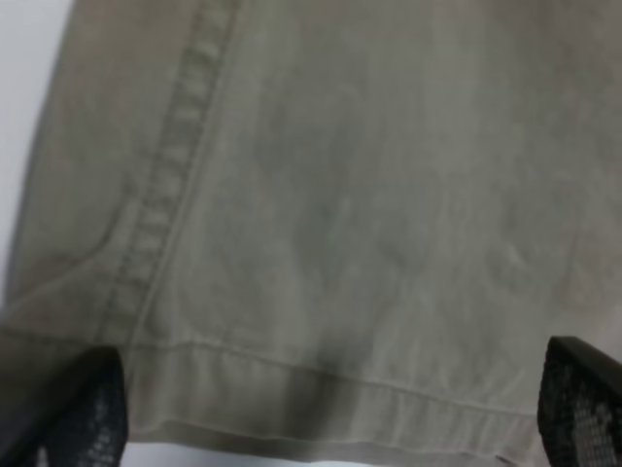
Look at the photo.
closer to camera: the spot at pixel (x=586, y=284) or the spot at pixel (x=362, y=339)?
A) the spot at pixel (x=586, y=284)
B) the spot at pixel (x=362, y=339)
B) the spot at pixel (x=362, y=339)
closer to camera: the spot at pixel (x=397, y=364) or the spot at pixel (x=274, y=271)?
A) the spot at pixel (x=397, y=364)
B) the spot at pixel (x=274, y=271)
B) the spot at pixel (x=274, y=271)
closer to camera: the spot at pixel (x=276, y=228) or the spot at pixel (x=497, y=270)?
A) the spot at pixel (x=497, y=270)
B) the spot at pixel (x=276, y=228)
B) the spot at pixel (x=276, y=228)
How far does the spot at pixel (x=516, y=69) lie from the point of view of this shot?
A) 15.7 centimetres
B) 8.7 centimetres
A) 15.7 centimetres
